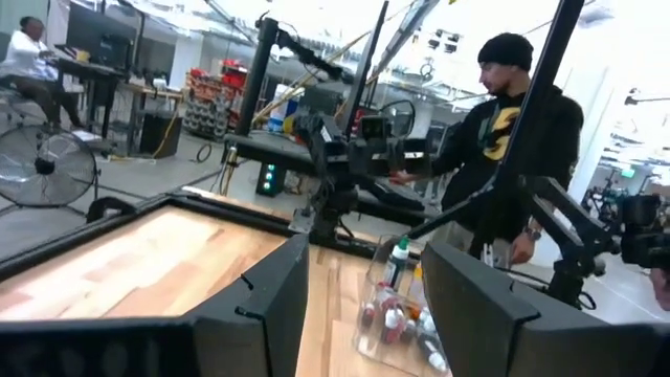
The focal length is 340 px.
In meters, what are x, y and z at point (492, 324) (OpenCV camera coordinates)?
(0.032, 0.027, 0.069)

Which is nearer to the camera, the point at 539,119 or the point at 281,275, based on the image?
the point at 281,275

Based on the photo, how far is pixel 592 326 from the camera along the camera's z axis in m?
0.05

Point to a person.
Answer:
(551, 141)

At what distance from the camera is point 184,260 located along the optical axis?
50.5 cm

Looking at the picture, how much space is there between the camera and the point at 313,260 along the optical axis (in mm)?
601

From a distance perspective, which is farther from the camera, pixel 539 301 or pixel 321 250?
pixel 321 250

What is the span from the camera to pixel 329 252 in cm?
64.5

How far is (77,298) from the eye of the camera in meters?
0.38

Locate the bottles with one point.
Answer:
(396, 308)

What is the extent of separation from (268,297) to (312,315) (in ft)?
1.37

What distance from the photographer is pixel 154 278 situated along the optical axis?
448 millimetres

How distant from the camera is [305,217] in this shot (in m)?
0.80

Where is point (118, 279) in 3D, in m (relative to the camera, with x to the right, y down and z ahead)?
(-0.280, 0.111, 0.429)

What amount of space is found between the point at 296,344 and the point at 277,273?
2.4 centimetres

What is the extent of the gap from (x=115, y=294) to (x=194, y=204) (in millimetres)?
310

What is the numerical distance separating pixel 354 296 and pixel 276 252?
1.519 ft

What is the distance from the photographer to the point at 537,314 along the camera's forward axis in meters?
0.06

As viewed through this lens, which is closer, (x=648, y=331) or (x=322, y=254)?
(x=648, y=331)
